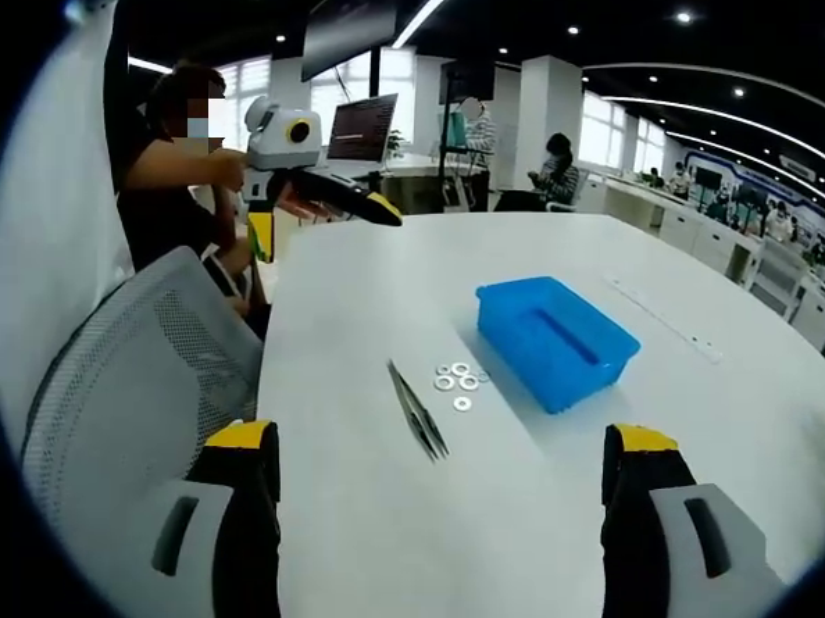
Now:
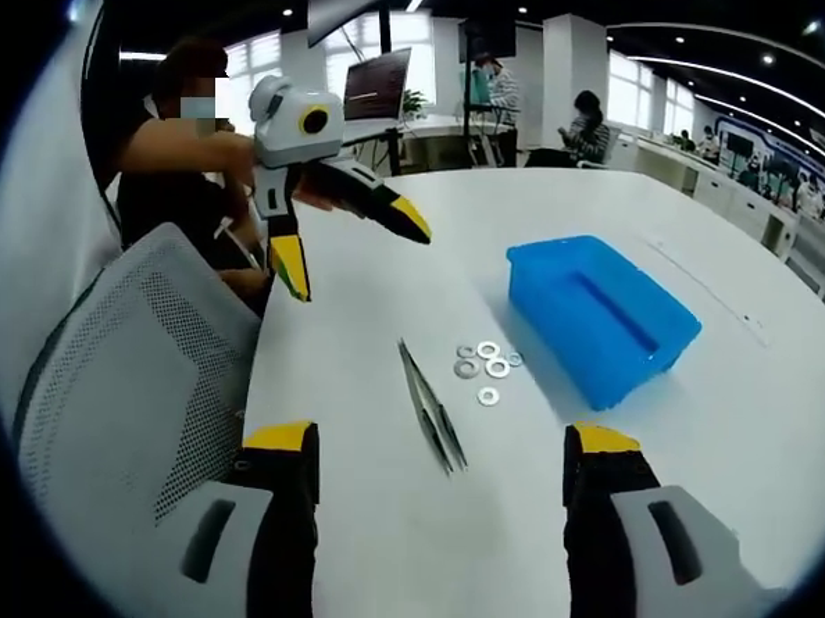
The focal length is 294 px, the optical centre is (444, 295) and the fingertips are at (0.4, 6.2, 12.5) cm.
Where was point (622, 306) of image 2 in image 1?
[575, 334]
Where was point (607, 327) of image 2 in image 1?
[561, 351]
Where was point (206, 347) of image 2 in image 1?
[215, 363]
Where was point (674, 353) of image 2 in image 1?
[616, 369]
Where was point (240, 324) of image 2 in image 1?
[246, 346]
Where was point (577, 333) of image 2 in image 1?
[532, 354]
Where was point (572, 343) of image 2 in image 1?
[529, 362]
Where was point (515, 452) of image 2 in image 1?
[486, 445]
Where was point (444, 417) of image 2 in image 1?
[428, 419]
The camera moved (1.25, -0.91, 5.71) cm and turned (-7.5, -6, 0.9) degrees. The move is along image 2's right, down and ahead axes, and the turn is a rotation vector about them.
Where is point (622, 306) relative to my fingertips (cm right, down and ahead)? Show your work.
Match in image 1: (575, 334)
Lens distortion: too large to triangulate
Depth ~ 26.6 cm
Right of the camera ~ 18.6 cm
Down from the camera ~ 1.1 cm
Offset = (right, down, depth) - fingertips = (18.6, 1.1, 26.6) - (0.4, 6.2, 12.5) = (18.2, -5.1, 14.1) cm
Between the fingers? no
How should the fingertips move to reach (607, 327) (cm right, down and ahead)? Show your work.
Match in image 1: (561, 351)
Lens distortion: too large to triangulate
Depth ~ 25.4 cm
Right of the camera ~ 15.9 cm
Down from the camera ~ 3.0 cm
Offset = (right, down, depth) - fingertips = (15.9, 3.0, 25.4) - (0.4, 6.2, 12.5) = (15.5, -3.2, 12.9) cm
Between the fingers? no
